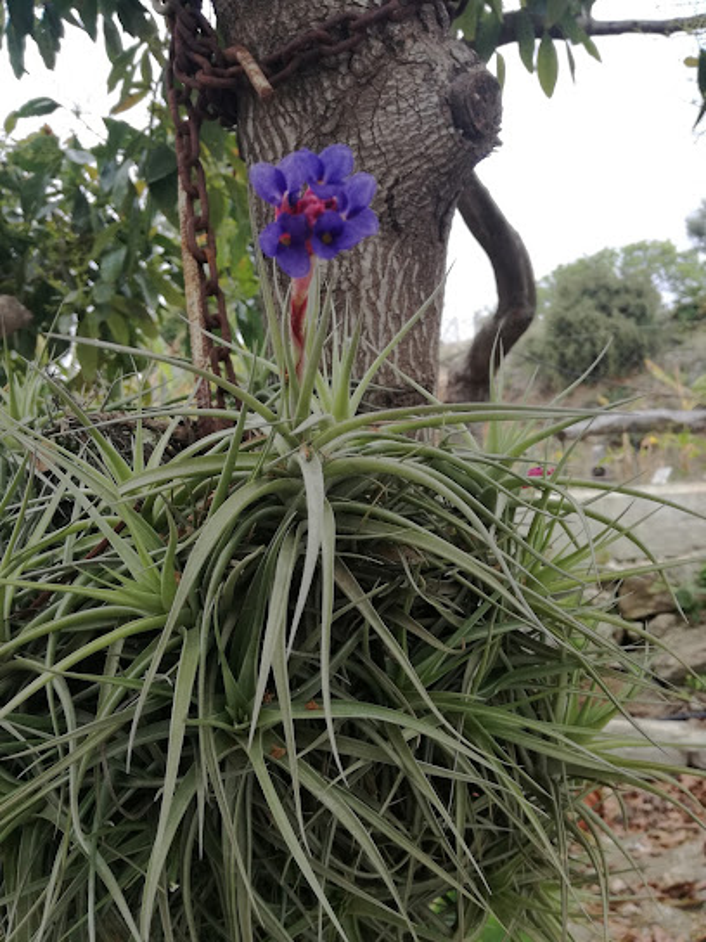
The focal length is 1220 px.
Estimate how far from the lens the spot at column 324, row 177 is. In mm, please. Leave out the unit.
1328
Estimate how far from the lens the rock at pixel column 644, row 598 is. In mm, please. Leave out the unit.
4068
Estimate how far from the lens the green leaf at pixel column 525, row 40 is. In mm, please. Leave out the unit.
1984
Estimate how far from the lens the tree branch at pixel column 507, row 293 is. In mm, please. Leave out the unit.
2358
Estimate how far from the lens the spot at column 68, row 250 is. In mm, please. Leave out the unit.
2401
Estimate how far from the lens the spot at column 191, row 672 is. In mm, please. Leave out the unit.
1209
